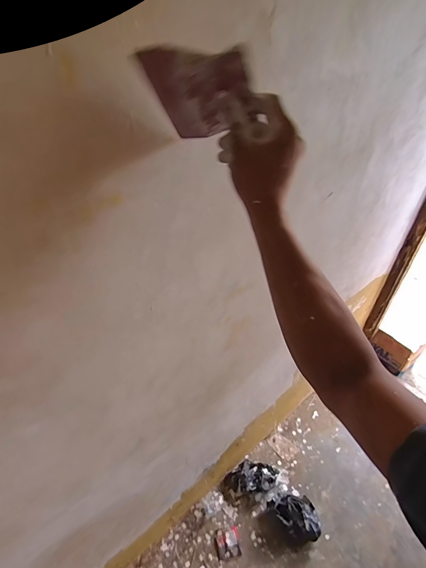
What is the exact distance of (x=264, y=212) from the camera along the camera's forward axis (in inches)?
13.16

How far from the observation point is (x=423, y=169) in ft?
3.337

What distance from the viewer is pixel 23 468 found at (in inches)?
20.62

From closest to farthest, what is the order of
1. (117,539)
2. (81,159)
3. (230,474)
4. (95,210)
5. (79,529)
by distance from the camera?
(81,159) → (95,210) → (79,529) → (117,539) → (230,474)

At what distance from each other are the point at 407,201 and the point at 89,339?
43.39 inches

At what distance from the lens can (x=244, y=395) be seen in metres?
1.017

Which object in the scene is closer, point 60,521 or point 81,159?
point 81,159

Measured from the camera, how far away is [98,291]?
1.429 feet

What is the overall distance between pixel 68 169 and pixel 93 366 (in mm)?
300

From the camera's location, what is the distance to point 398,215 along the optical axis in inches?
42.03

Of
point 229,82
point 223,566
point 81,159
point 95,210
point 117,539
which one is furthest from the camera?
point 223,566

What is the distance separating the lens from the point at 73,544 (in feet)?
2.499

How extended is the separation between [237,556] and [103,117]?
4.664 feet

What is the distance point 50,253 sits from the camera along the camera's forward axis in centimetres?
36.9

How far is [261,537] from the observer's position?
3.815 ft

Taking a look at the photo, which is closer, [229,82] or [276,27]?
[229,82]

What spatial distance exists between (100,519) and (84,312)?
0.670 m

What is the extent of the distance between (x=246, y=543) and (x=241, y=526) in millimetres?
54

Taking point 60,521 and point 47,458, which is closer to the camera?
point 47,458

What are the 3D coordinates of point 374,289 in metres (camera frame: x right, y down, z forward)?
(0.700, 0.022, 1.336)

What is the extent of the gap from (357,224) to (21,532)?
108.1 cm

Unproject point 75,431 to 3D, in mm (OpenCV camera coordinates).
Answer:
(-243, 261, 544)

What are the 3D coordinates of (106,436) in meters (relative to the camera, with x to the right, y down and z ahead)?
(-0.206, 0.295, 0.597)
